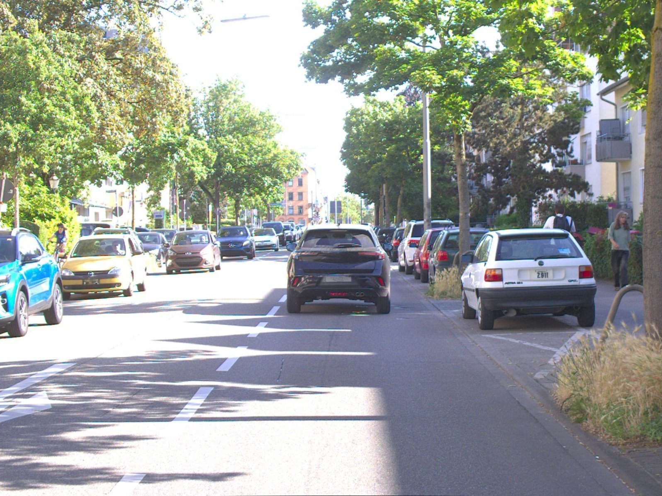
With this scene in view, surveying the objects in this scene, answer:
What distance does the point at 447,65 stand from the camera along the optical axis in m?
26.6

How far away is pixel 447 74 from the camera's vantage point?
26.1m

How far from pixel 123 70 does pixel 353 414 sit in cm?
3291

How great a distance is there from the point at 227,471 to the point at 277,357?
7290 mm

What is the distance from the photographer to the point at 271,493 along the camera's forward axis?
7.99m

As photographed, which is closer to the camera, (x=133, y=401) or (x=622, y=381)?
(x=622, y=381)

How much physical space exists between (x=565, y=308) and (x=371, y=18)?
9658mm

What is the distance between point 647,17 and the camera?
1421 cm

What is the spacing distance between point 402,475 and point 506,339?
1000cm

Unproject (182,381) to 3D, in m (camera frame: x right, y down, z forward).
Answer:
(-1.40, 1.25, 13.40)

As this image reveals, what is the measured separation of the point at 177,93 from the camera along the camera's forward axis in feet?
149

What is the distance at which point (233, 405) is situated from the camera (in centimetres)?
1177

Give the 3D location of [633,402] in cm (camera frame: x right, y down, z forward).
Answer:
(224, 114, 1049)

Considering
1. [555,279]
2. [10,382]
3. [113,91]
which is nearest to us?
[10,382]

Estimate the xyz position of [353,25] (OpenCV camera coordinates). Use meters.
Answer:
(0.47, -4.56, 29.21)

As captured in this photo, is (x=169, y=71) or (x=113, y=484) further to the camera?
(x=169, y=71)

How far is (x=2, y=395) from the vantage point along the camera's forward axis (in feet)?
40.3

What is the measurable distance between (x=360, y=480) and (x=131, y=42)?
37.9 meters

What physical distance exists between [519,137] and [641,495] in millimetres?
57858

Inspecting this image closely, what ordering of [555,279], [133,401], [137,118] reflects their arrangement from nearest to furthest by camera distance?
[133,401] → [555,279] → [137,118]

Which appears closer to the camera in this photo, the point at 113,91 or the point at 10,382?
the point at 10,382

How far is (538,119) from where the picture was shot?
214 ft

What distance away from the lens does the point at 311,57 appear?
105ft
